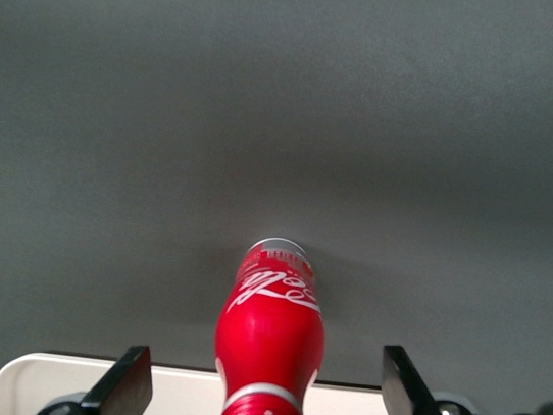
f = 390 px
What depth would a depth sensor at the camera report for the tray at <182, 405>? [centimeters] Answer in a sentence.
It's roughly 29.5 centimeters from the lens.

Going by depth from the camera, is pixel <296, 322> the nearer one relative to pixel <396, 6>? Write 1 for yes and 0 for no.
1

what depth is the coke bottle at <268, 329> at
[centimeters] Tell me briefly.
Roughly 14.8 centimeters.

